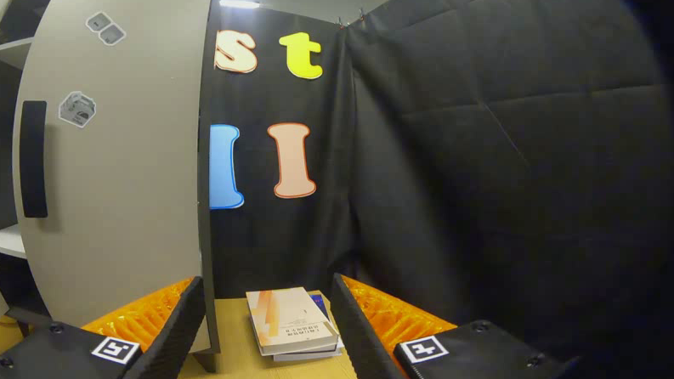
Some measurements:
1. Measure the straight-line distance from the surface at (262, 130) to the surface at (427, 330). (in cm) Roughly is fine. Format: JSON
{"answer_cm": 93}
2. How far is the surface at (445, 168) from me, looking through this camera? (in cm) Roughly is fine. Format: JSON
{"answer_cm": 81}
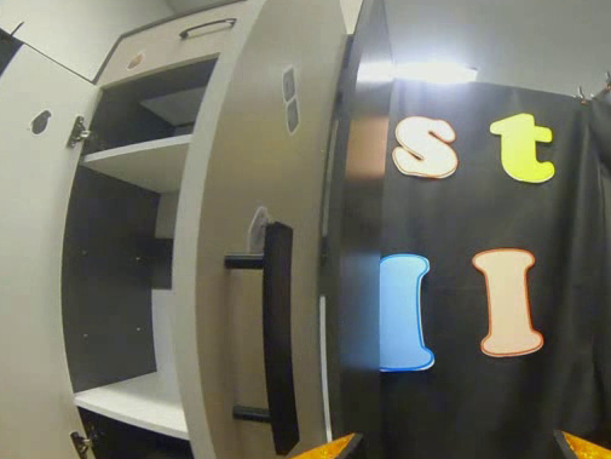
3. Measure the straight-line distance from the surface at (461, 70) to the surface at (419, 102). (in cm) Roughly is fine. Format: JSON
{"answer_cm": 37}
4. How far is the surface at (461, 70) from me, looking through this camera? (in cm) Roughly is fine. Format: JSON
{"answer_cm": 126}
